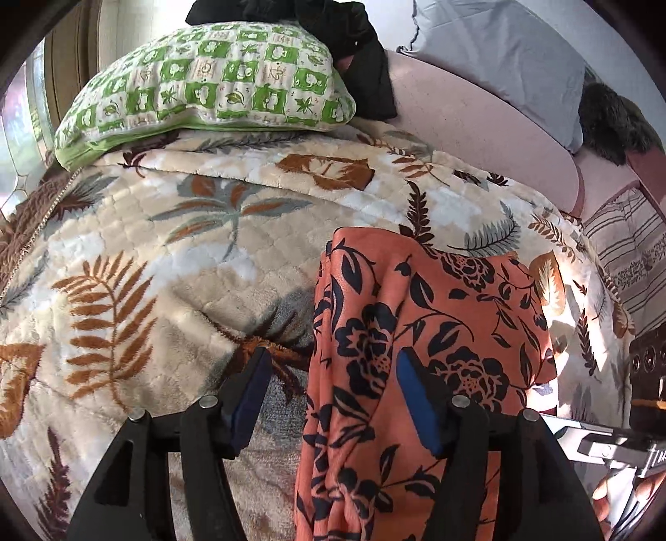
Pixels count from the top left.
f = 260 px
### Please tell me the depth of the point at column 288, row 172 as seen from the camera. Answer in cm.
The depth is 26.6 cm.

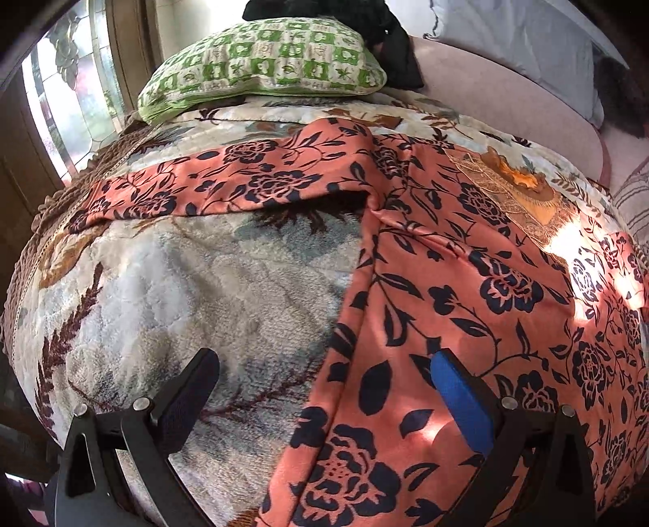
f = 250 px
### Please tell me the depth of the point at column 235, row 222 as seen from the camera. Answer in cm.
The depth is 20.3 cm.

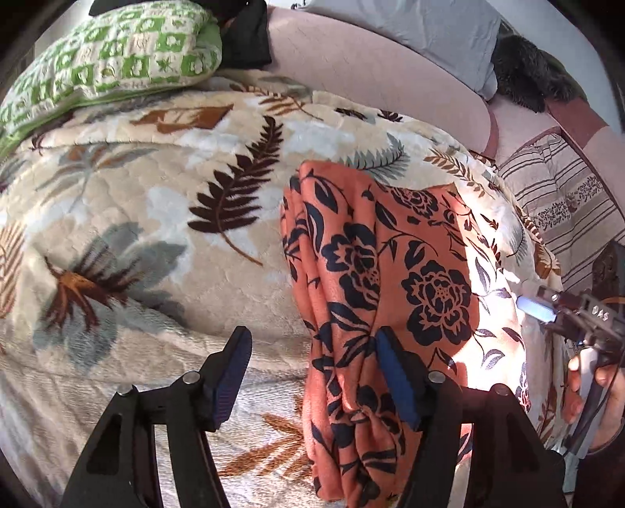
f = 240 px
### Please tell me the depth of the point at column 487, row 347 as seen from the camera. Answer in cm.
The depth is 14.9 cm.

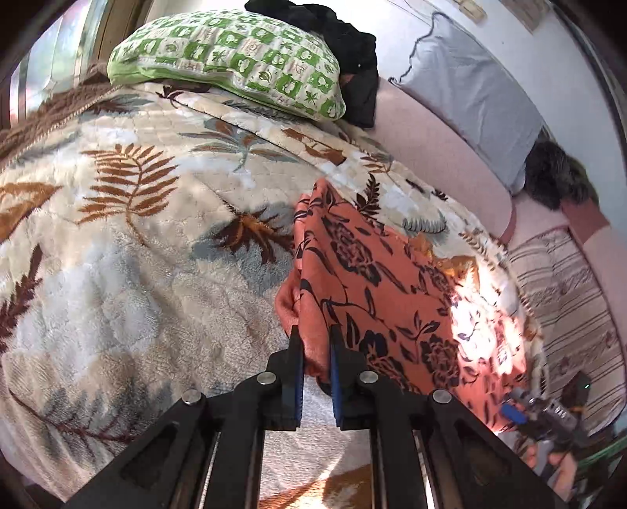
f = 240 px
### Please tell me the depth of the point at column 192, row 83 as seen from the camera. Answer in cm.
The depth is 30.1 cm.

